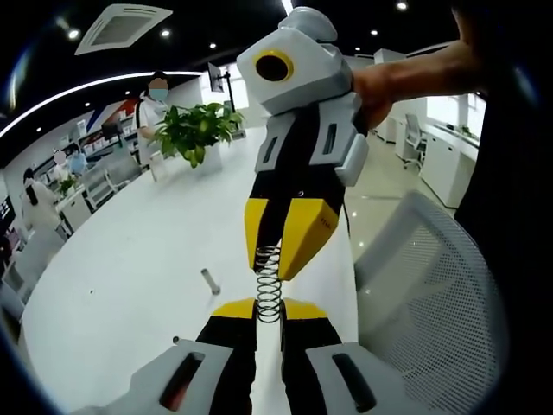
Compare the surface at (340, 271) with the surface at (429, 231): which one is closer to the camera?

surface at (429, 231)

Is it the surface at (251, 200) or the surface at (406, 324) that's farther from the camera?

surface at (406, 324)

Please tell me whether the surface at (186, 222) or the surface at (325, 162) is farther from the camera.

surface at (186, 222)

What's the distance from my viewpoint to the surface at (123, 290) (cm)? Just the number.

28.0

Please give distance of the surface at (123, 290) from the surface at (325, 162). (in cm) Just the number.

44.6

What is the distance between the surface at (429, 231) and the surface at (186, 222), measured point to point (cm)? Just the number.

52.9

